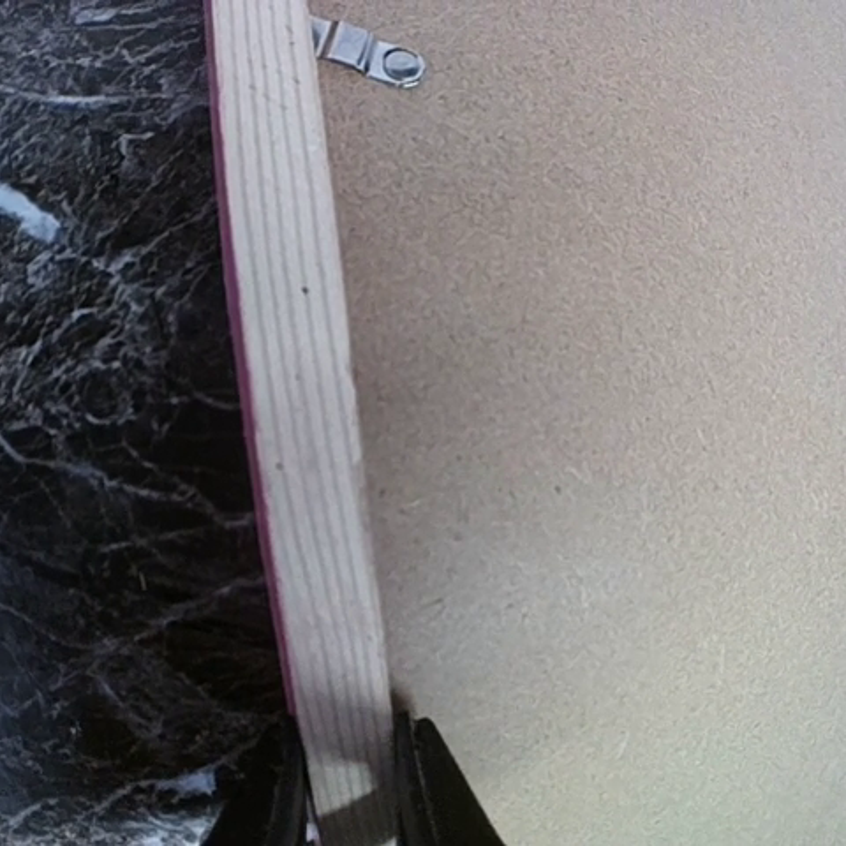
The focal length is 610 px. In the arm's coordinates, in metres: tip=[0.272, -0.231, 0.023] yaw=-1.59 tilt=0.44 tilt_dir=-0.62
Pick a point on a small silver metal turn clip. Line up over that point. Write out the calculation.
Small silver metal turn clip: pixel (342, 43)
Spot straight below the gripper: (339, 723)
Gap right in the picture ≈ 0.003 m
Gap up in the picture ≈ 0.119 m
Picture right, in the arm's axes = (cos(yaw), sin(yaw)) = (cos(-1.59), sin(-1.59)) = (-0.019, -1.000)
Picture up, in the arm's axes = (-sin(yaw), cos(yaw)) = (1.000, -0.019)
Move = gap right × picture right + gap up × picture up = 0.003 × (-0.019, -1.000) + 0.119 × (1.000, -0.019) = (0.119, -0.005) m
New position = tip + move = (0.272, -0.231) + (0.119, -0.005) = (0.391, -0.236) m
Distance to move = √(0.119² + (-0.005)²) = 0.119 m
Lined up before moving (within 0.02 m)? 0.119 ≥ 0.02, so no
